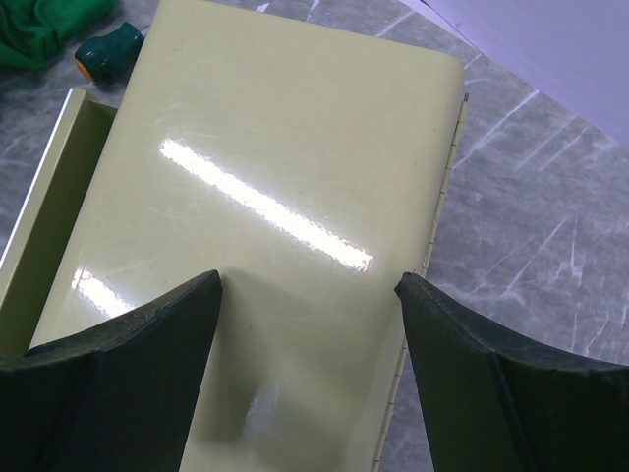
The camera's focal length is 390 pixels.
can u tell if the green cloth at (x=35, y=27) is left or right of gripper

That's left.

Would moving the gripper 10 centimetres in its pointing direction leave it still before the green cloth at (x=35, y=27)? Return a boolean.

true

